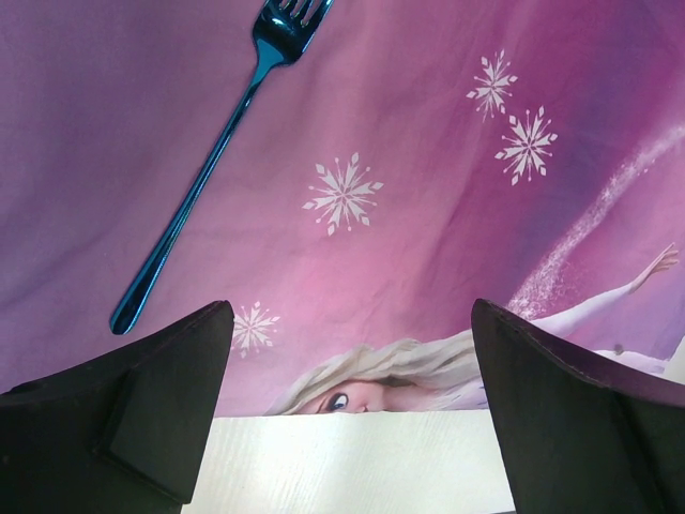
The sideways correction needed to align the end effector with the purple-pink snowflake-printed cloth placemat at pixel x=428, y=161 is 4.2 centimeters right.
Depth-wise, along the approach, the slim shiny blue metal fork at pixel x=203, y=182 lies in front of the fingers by 7.3 centimeters.
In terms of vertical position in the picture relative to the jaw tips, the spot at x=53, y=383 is further down.
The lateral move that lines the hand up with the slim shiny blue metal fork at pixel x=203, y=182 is 7.0 centimeters left.
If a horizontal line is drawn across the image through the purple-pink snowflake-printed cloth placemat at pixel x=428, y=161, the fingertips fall below it.
